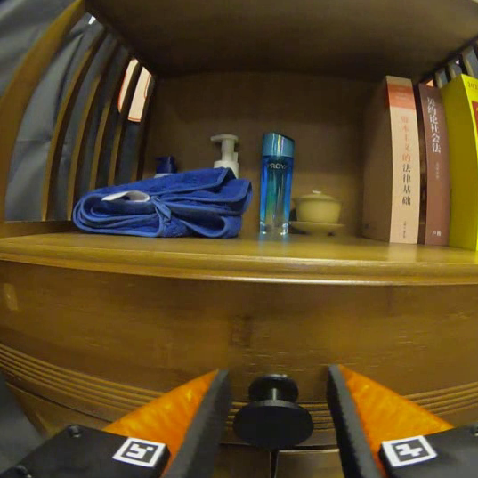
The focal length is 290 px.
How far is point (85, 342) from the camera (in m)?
0.155
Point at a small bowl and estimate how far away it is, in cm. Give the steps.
Location: (316, 206)
Opposite edges: (294, 205), (340, 208)
Apparent size = √((340 - 294)² + (208 - 205)²) = 46 px
True size ≈ 7.2 cm
Distance = focal length · true size / apparent size = 290 · 7.2 / 46 = 45.4 cm
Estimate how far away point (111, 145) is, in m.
0.387
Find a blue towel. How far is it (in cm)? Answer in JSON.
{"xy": [185, 204], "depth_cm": 26.5}
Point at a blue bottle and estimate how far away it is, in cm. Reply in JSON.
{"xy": [276, 144], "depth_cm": 44.2}
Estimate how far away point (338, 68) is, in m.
0.454
